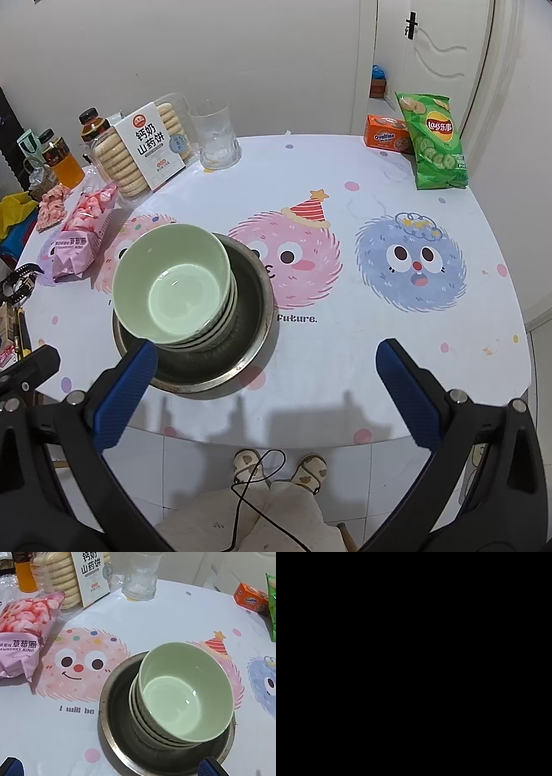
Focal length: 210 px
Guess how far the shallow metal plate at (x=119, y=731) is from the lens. Roughly 9.8 inches.
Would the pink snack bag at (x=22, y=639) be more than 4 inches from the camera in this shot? Yes
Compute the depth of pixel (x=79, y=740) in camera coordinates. 10.6 inches, roughly.
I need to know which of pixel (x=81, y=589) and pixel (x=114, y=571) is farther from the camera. Looks like pixel (x=114, y=571).
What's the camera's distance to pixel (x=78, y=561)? It's about 13.8 inches away.
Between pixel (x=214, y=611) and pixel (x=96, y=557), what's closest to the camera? Pixel (x=96, y=557) is closer.
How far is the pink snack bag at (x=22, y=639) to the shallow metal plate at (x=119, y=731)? About 7.7 inches apart.
